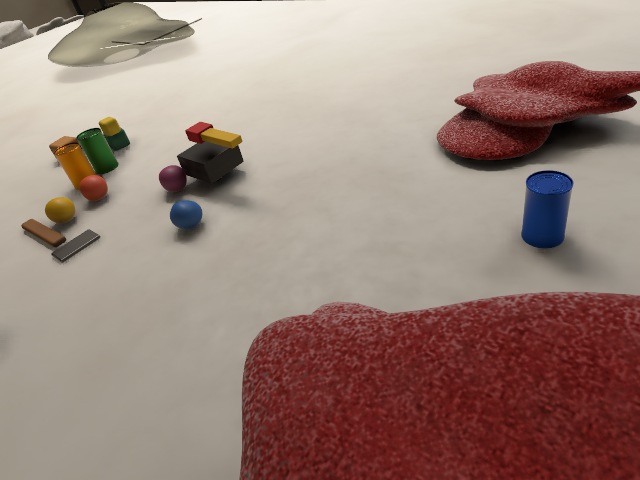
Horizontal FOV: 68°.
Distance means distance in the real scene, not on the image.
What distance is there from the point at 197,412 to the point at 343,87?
1.016 meters

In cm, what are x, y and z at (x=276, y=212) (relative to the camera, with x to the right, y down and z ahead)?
(-8.5, -5.4, 93.3)

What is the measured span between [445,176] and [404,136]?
0.639ft

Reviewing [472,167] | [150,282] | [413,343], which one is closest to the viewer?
[413,343]

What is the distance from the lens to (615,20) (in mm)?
1349

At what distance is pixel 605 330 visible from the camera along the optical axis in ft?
1.282

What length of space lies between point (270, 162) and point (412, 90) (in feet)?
1.455

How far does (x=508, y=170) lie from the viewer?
89.1 cm

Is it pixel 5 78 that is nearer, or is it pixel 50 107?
pixel 50 107

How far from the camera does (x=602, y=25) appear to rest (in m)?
1.339

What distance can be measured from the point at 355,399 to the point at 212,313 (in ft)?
1.283

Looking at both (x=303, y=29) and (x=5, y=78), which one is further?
(x=5, y=78)

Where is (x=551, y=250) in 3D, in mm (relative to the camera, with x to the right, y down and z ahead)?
(347, 16, 713)

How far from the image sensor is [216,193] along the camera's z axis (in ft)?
3.393

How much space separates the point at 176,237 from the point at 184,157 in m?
0.207

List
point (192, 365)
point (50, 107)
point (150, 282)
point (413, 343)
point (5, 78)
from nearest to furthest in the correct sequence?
point (413, 343) → point (192, 365) → point (150, 282) → point (50, 107) → point (5, 78)

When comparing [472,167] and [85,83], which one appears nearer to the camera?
[472,167]

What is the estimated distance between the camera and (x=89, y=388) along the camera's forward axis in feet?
2.230

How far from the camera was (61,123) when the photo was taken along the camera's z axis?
1586mm

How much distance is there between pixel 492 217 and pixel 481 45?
826 millimetres

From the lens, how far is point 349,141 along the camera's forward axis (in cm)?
110.0

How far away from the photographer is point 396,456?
0.370 metres

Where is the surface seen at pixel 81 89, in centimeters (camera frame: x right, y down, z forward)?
(-92.6, -58.5, 184.9)
